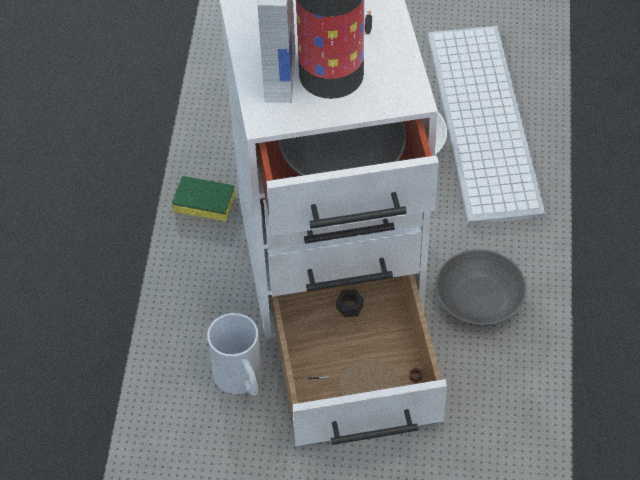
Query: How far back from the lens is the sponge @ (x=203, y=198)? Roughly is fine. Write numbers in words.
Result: Two hundred forty-eight centimetres
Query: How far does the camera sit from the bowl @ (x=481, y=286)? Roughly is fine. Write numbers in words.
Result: Two hundred thirty-nine centimetres
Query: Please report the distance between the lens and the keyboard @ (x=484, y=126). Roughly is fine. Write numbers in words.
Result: Two hundred fifty-seven centimetres
